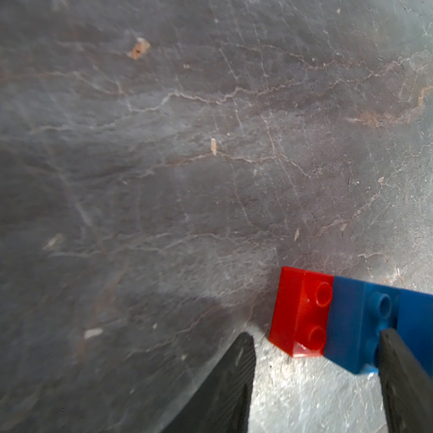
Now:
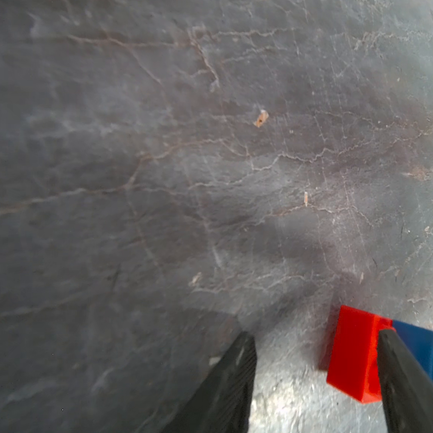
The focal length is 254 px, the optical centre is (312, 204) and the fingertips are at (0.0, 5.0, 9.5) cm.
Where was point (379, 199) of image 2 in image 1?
[317, 148]
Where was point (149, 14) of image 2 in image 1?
out of view
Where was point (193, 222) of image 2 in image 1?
[42, 174]
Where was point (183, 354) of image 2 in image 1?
[43, 328]
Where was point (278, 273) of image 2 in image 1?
[178, 231]
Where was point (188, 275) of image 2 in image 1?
[41, 238]
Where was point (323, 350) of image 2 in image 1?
[248, 312]
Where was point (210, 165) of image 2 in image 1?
[62, 104]
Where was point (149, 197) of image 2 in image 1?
out of view
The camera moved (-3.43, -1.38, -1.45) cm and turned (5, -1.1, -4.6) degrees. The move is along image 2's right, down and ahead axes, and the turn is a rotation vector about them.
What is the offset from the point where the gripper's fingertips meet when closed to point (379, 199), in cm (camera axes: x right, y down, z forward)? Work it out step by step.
In image 1: (317, 148)
Lens distortion: small
Corrected for the turn = (317, 148) rotated by (-5, 1.1, 4.6) degrees = (325, 172)
Disparity in x = 325 - 379 = -54 px
Pixels from centre = 325 - 312 = 13 px
Depth = (focal length · move right - pixels from centre · move ahead) / disparity = (254 · (-3.43) - 13 · (-1.45)) / (-54) = (-871.22 - (-18.85)) / (-54) = -852.37 / (-54) = 15.8 cm
Right of the camera = (x - centre x) · depth / focal length = (379 - 312) · 15.8 / 254 = 4.2 cm
Down from the camera = (y - centre y) · depth / focal length = (199 - 204) · 15.8 / 254 = -0.3 cm
From the fingertips = (right, down, depth) - fingertips = (4.2, -0.3, 15.8) - (0.0, 5.0, 9.5) = (4.2, -5.3, 6.3) cm
Between the fingers? no
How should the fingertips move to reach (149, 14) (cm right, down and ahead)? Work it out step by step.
In image 1: out of view, so can't triangulate
Depth by eye ≈ 8.8 cm
Right of the camera ≈ -5.7 cm
Down from the camera ≈ -6.2 cm
From the fingertips = (right, down, depth) - fingertips = (-5.7, -6.2, 8.8) - (0.0, 5.0, 9.5) = (-5.7, -11.2, -0.7) cm
Between the fingers? no
